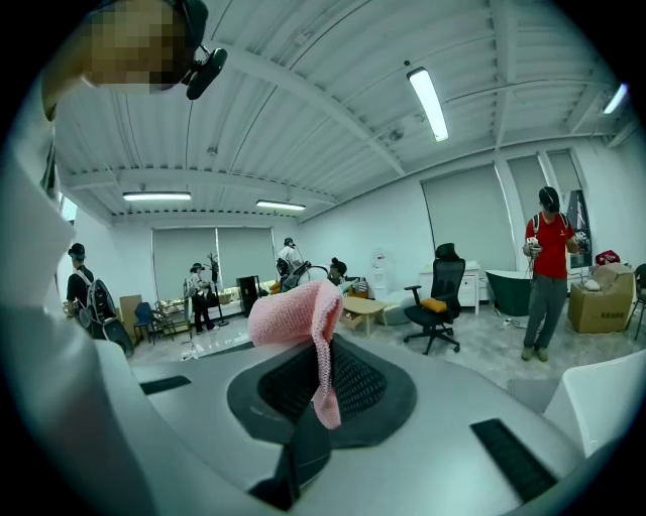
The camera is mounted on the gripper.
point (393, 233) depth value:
3.17 metres
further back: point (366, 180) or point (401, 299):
point (366, 180)
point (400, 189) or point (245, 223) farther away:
point (245, 223)
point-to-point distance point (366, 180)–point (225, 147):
2.86 metres
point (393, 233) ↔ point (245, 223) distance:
3.90 metres
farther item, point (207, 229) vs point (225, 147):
point (207, 229)
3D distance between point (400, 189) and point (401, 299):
2.33 metres
